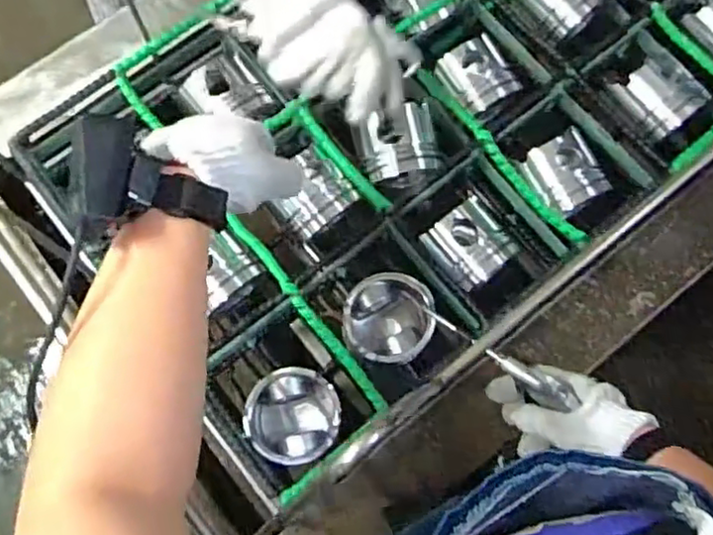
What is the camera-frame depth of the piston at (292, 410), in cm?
67.4
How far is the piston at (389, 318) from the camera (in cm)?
70.2
